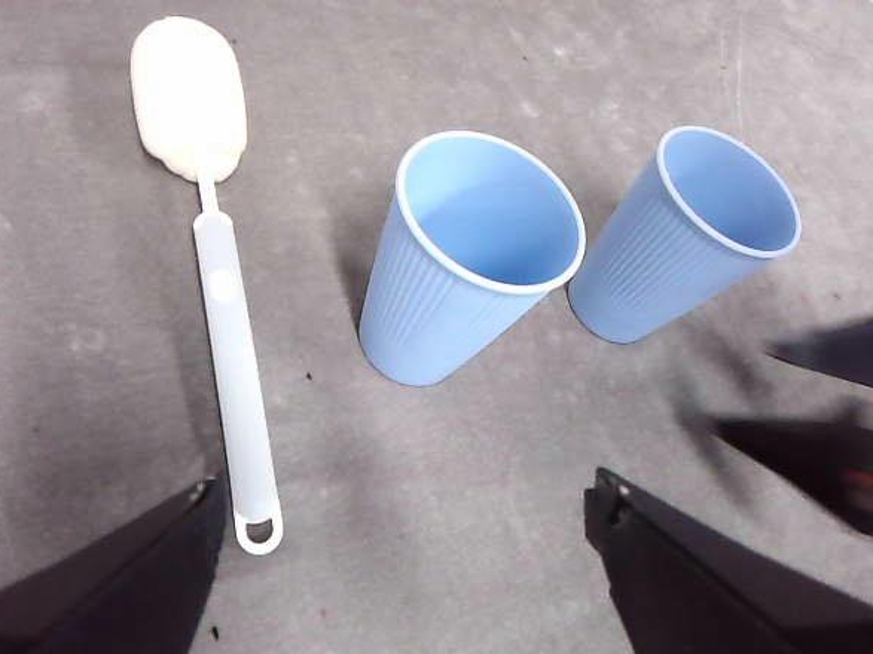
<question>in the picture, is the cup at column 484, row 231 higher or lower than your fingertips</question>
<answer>higher</answer>
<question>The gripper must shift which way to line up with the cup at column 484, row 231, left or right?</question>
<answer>right</answer>
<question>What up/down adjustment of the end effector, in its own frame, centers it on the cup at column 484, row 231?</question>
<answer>up by 0.015 m</answer>
